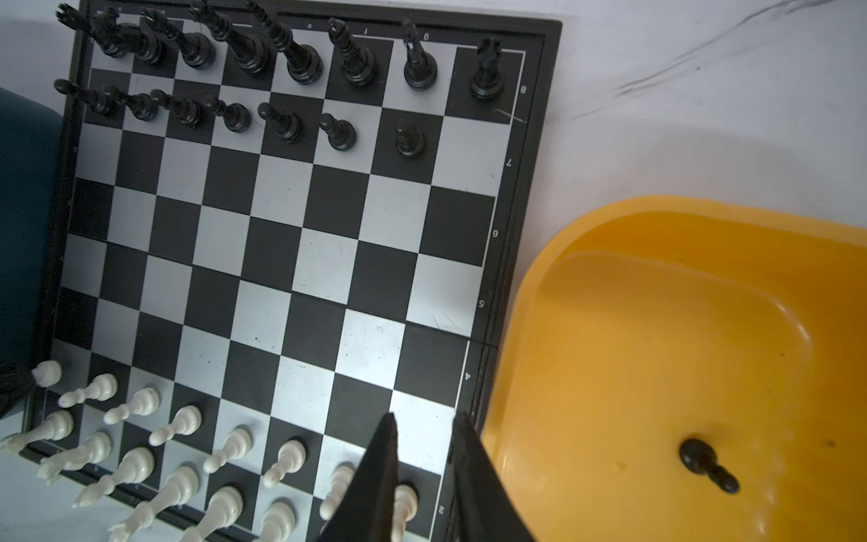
State whether the yellow tray at pixel (658, 351) lies to the right or left of the light square as seen in the image.
1: right
2: left
1

Would you say the light square is wider than 5 cm?
1: No
2: Yes
1

Considering only the image's vertical axis, to reach the yellow tray at pixel (658, 351), which way does the light square need to move?
1: down
2: up
1

